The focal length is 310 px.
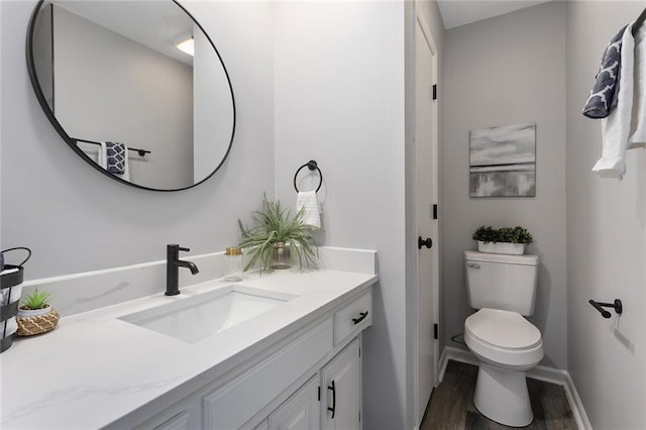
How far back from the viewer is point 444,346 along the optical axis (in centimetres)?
241

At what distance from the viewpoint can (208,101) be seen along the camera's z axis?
1324 mm

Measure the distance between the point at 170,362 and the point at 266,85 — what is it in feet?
4.63

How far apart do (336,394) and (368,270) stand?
50 centimetres

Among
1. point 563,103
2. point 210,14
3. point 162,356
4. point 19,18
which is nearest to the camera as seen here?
point 162,356

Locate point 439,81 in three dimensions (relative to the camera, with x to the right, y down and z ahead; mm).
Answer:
(827, -949, 2197)

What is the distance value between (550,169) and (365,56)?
156 centimetres

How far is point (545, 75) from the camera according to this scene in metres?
2.11

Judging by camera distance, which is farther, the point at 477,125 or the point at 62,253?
the point at 477,125

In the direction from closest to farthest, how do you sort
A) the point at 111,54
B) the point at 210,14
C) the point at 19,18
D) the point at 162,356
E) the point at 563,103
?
the point at 162,356 → the point at 19,18 → the point at 111,54 → the point at 210,14 → the point at 563,103

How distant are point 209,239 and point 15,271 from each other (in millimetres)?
650

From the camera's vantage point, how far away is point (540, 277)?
212 cm

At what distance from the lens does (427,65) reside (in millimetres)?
1842

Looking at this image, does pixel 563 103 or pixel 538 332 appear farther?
pixel 563 103

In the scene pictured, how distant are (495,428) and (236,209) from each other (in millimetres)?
1784

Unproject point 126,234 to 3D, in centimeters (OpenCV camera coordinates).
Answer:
(-64, 6, 102)

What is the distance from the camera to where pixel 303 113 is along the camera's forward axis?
159cm

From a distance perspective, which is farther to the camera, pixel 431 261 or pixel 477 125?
pixel 477 125

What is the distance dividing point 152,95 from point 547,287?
2.53 metres

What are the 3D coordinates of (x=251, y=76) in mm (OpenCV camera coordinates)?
(-353, -688, 1535)

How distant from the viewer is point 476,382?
6.40ft

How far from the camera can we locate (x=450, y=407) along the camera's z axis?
6.04 feet

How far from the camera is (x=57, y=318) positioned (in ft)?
2.53
